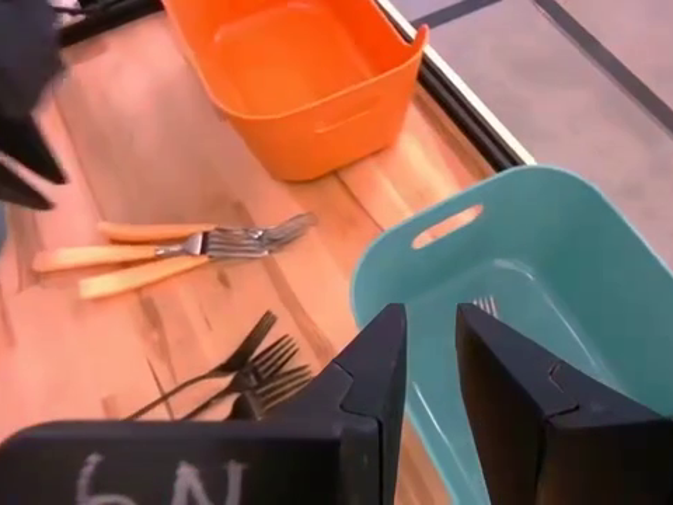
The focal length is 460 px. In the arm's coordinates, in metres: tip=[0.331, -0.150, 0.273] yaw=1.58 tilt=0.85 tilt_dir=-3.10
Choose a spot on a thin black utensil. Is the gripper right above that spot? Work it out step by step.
Thin black utensil: at (233, 365)
Spot straight below the gripper: (423, 439)
Offset right in the picture ~ -0.154 m
Offset up in the picture ~ 0.057 m
Picture right, in the arm's axes = (cos(yaw), sin(yaw)) = (cos(1.58), sin(1.58)) = (-0.009, 1.000)
Picture up, in the arm's axes = (-sin(yaw), cos(yaw)) = (-1.000, -0.009)
Move = offset right * picture right + offset up * picture up = -0.154 * (-0.009, 1.000) + 0.057 * (-1.000, -0.009) = (-0.056, -0.155) m
Target = tip + move = (0.331, -0.150) + (-0.056, -0.155) = (0.275, -0.305) m
Distance to move = sqrt((-0.056)**2 + (-0.155)**2) = 0.165 m
Lined up (within 0.02 m)? 0.165 >= 0.02, so no
